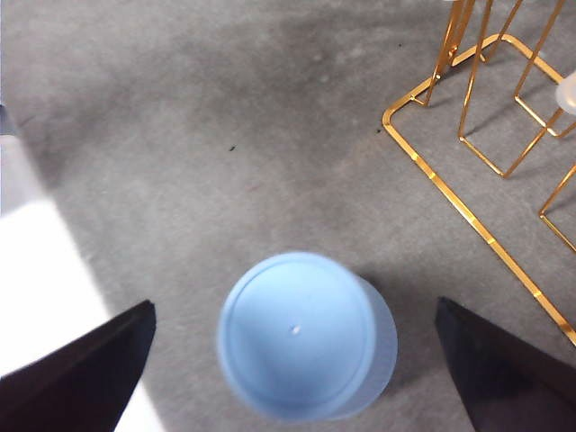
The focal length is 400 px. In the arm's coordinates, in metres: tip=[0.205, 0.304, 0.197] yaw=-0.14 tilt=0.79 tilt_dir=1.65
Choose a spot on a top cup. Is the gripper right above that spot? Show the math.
Top cup: pixel (301, 333)
Spot straight below the gripper: (326, 334)
Gap right in the picture ≈ -0.011 m
Gap up in the picture ≈ 0.000 m
Picture right, in the arm's axes = (cos(yaw), sin(yaw)) = (cos(-0.14), sin(-0.14)) = (0.990, -0.140)
Picture up, in the arm's axes = (-sin(yaw), cos(yaw)) = (0.140, 0.990)
Move = gap right × picture right + gap up × picture up = -0.011 × (0.990, -0.140) + 0.000 × (0.140, 0.990) = (-0.011, 0.002) m
Goal = tip + move = (0.205, 0.304) + (-0.011, 0.002) = (0.194, 0.306) m
Length of the move = √((-0.011)² + 0.002²) = 0.011 m
Lined up (within 0.02 m)? 0.011 < 0.02, so yes
